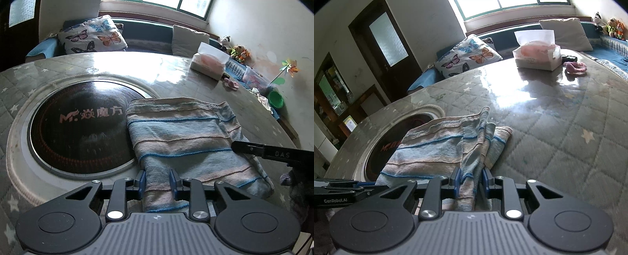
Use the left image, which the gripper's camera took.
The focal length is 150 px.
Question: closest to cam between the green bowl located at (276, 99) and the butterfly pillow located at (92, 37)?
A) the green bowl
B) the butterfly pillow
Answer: B

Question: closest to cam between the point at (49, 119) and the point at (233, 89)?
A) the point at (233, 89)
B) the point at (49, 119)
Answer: B

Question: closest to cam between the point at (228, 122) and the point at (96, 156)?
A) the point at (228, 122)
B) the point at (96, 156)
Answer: B

